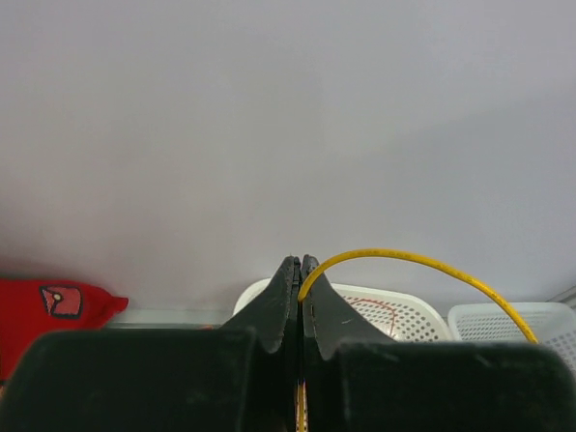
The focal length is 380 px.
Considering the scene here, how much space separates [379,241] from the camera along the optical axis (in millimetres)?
497

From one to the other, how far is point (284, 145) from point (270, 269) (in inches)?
8.69

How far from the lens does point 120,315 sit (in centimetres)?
52.8

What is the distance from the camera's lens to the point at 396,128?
344 mm

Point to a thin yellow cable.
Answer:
(419, 260)

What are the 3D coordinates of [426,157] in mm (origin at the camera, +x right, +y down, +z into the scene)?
(141, -60, 379)

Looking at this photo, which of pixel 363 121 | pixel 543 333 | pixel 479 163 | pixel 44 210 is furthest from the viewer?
pixel 543 333

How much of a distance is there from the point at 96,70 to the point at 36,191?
0.147 m

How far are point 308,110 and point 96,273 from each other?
329 millimetres

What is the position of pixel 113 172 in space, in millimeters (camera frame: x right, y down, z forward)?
(-156, -39, 341)

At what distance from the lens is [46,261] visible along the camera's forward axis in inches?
16.87

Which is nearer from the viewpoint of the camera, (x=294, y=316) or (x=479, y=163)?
(x=294, y=316)

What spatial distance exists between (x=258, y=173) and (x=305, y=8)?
15.8cm

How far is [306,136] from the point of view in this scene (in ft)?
1.114

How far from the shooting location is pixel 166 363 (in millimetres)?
33

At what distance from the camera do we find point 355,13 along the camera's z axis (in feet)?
0.844

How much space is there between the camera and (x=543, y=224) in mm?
516

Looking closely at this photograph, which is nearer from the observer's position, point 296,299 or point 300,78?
point 296,299
